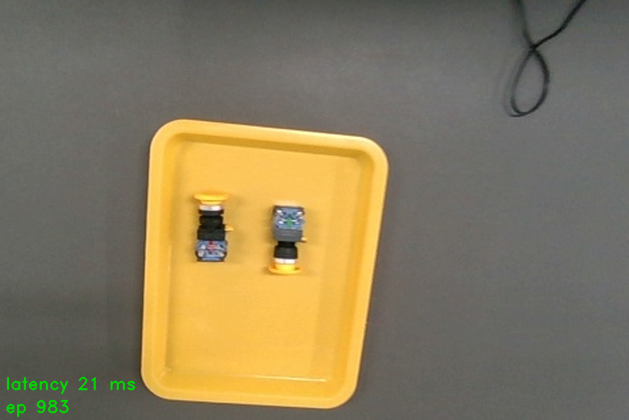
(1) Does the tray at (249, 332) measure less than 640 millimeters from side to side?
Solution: yes
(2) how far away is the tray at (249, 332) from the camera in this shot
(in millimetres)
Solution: 644
